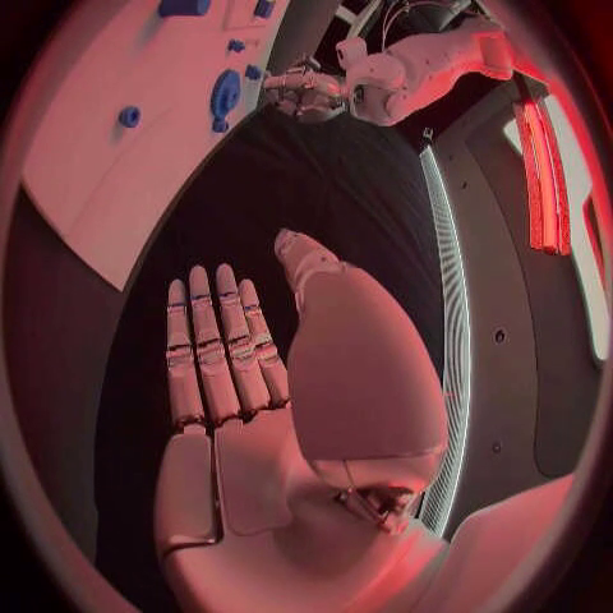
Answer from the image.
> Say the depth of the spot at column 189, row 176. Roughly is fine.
208 mm
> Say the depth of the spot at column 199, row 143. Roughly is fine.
186 mm
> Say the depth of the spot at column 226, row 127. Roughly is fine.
201 mm
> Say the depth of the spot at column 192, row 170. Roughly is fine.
206 mm
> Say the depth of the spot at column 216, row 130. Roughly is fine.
197 mm
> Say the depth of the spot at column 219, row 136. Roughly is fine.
221 mm
